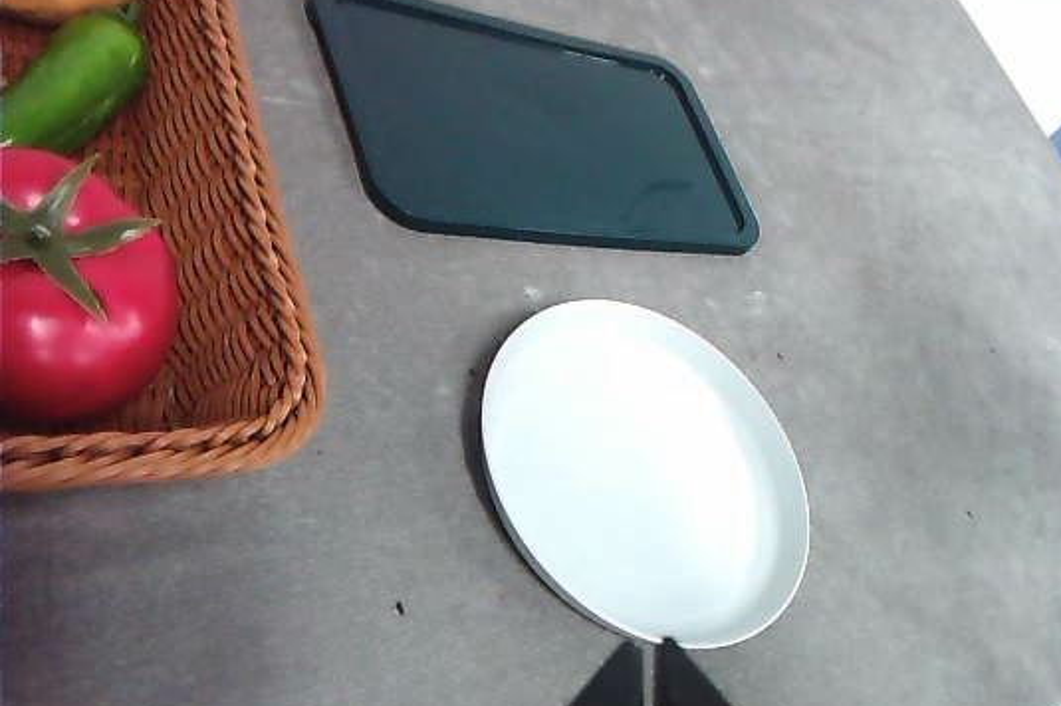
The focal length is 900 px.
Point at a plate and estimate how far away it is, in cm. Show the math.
Pixel: (645, 478)
Edges: (508, 341), (780, 613)
Span in pixels = √((780 − 508)² + (613 − 341)²) = 385 px
True span ≈ 18.6 cm
Depth = focal length × true span ÷ span in pixels = 900 × 18.6 ÷ 385 = 43.5 cm
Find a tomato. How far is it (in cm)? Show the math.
Pixel: (82, 348)
Edges: (89, 159), (89, 415)
Span in pixels = 415 − 159 = 256 px
True span ≈ 7.6 cm
Depth = focal length × true span ÷ span in pixels = 900 × 7.6 ÷ 256 = 26.7 cm
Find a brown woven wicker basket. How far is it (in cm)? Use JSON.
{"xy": [231, 403], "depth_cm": 31.0}
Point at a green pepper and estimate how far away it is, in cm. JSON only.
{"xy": [94, 62], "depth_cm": 33.8}
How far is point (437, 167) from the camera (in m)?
0.468
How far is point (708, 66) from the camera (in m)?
0.690
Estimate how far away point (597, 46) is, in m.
0.607
